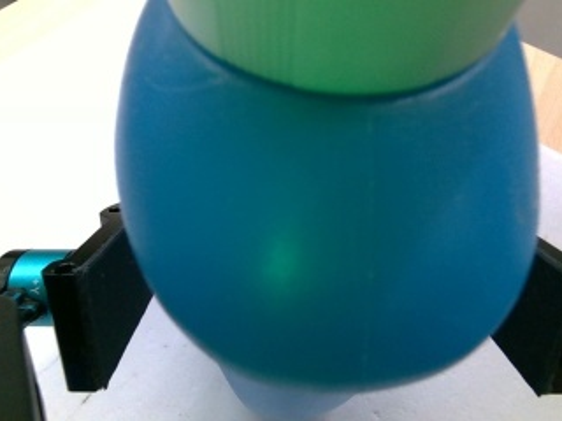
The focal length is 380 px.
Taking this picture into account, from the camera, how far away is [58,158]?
0.236m

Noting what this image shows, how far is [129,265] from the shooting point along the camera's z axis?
0.283ft

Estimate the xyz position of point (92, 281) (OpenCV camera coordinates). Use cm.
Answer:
(-3.6, 1.4, 7.1)

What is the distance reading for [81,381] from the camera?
0.073 m

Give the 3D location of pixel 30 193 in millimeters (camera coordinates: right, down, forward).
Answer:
(-151, -10, 223)

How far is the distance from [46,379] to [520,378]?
0.226 meters

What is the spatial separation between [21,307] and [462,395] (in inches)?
7.30

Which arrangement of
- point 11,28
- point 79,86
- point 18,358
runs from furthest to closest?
point 11,28 → point 79,86 → point 18,358

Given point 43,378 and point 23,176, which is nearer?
point 43,378

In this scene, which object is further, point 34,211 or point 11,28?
point 11,28

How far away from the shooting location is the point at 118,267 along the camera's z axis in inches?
3.20

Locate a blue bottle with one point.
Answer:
[318,237]

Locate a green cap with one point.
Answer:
(345,39)

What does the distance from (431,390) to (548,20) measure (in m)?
0.361

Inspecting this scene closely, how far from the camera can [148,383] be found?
6.98 inches

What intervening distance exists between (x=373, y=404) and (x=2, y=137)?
10.70 inches

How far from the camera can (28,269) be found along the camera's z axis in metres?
0.077

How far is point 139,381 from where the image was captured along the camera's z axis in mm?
177

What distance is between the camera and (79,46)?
28.5 cm
